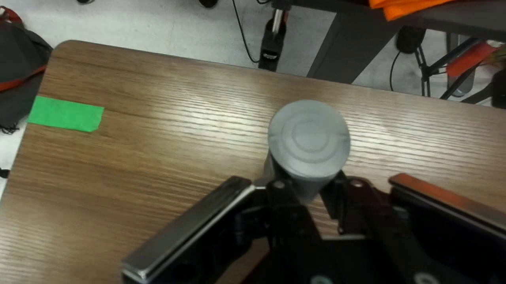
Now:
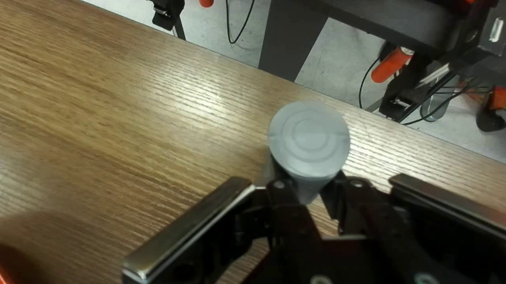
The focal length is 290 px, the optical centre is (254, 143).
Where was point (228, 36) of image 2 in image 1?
[248, 56]
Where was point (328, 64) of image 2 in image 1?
hidden
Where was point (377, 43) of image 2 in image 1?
hidden
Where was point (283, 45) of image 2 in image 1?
[342, 59]
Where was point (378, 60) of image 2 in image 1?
[396, 48]
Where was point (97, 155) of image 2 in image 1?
hidden
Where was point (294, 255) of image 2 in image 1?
on the gripper
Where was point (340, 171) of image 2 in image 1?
on the gripper
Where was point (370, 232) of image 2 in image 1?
on the gripper
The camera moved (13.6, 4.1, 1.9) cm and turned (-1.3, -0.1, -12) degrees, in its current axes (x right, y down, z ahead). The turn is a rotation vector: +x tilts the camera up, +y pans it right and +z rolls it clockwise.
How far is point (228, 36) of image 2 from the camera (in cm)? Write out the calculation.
Same point in image 1: (248, 56)
Lens distortion: small
Corrected for the turn = (248, 56) rotated by (1.3, 0.1, 12) degrees = (268, 50)
Disparity in x = 268 - 228 = 40 px
Pixels from centre = 268 - 254 = 14 px
Depth = (focal length * move right - pixels from centre * move ahead) / disparity = (290 * 13.6 - 14 * 1.9) / 40 = (3944 - 26.6) / 40 = 3917.4 / 40 = 97.9 cm
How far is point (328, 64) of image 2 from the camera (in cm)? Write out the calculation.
Same point in image 1: hidden, so can't triangulate
Depth by eye: about 99.3 cm
